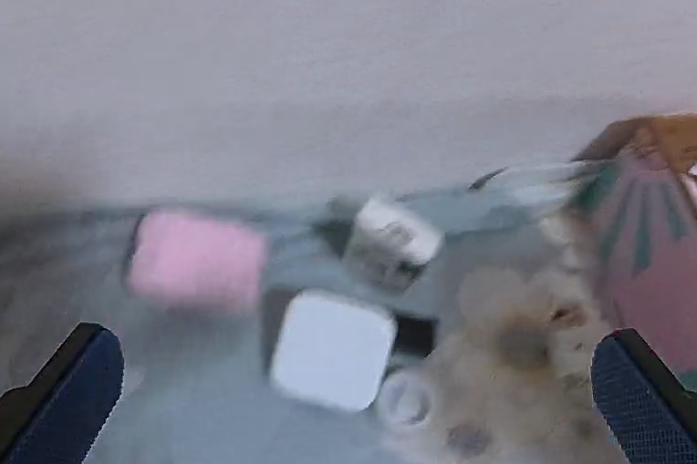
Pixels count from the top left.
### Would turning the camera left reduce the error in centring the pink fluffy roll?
yes

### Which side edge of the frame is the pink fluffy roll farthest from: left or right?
right

